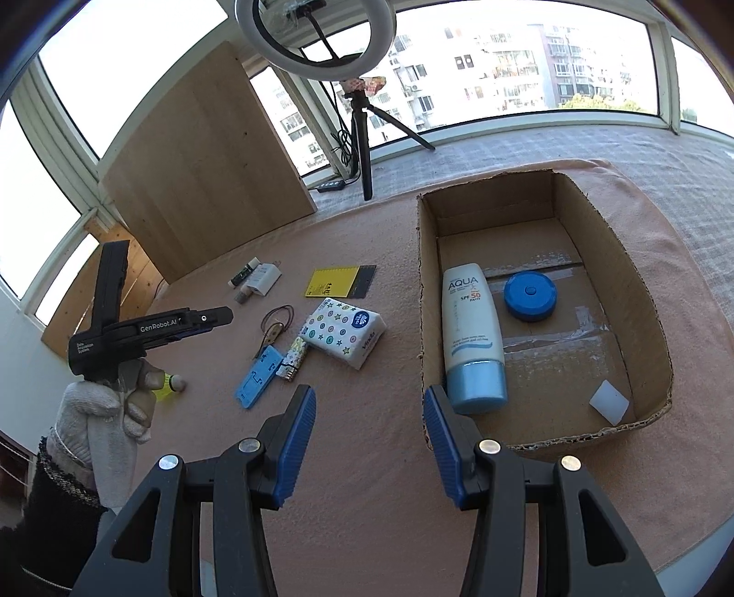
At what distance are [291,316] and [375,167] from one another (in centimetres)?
38.0

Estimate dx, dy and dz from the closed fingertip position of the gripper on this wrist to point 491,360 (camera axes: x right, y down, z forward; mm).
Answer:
(85, -7, 56)

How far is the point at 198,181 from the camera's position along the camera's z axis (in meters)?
0.475

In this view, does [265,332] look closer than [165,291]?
Yes

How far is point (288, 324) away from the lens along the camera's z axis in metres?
0.352

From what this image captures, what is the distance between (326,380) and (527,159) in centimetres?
45.8

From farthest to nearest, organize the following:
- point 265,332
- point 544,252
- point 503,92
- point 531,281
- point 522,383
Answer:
1. point 503,92
2. point 265,332
3. point 544,252
4. point 531,281
5. point 522,383

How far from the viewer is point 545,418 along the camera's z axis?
17.1cm

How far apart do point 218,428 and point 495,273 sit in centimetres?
36.7

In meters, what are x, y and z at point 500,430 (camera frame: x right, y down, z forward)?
(0.098, 0.083, 0.183)

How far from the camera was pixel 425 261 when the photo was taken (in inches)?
9.51

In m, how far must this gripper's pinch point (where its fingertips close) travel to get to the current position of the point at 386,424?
0.113

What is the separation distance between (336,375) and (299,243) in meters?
0.274

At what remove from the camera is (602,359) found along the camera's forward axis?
16.8 cm

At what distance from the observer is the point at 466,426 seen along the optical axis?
0.284 ft

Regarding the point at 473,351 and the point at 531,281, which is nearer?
the point at 473,351

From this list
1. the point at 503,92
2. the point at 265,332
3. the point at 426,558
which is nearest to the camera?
the point at 426,558

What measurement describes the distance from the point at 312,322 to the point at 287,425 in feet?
0.692

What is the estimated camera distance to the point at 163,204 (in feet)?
1.691

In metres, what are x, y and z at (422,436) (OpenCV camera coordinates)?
(0.043, 0.093, 0.209)

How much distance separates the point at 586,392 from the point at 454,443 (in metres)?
0.164

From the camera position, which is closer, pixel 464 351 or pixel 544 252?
pixel 464 351

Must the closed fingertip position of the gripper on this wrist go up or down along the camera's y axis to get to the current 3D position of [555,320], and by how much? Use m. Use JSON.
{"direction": "up", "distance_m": 0.035}

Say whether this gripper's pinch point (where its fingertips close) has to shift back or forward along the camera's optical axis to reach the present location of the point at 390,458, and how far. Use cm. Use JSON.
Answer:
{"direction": "forward", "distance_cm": 8.0}

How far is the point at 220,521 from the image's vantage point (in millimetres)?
45

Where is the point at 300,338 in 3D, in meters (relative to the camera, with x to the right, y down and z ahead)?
(-0.077, 0.022, 0.314)

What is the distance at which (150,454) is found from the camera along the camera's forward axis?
328 mm
